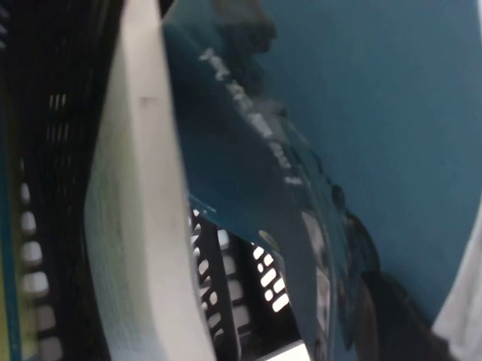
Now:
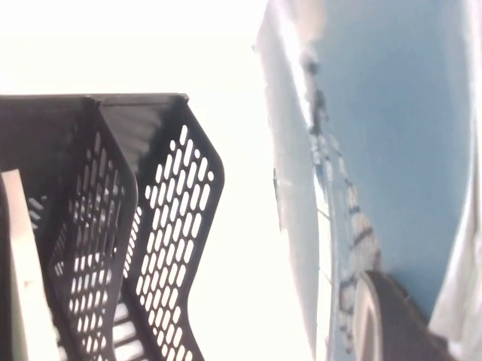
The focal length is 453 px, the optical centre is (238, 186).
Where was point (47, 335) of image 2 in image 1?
[173, 195]
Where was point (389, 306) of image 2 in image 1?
on the gripper
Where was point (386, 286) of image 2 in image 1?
on the gripper
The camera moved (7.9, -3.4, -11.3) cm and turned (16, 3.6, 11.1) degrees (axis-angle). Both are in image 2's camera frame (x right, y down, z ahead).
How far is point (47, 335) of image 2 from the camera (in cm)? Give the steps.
Match in image 1: (173, 195)
Lens distortion: small
With the camera's turn undone = (173, 195) rotated by (-16, -3.6, -11.1) degrees = (156, 342)
Shift in x = 156 - 47 = 109 px
Pixels from centre = 156 - 238 = -82 px
Depth = (focal length · move right - pixels from centre · move ahead) / shift = (453 · 7.9 - (-82) · (-11.3)) / 109 = (3578.7 - 926.6) / 109 = 2652.1 / 109 = 24.3 cm
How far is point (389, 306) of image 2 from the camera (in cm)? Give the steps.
Match in image 1: it moves with the camera, so can't triangulate
Depth by eye ≈ 9.0 cm
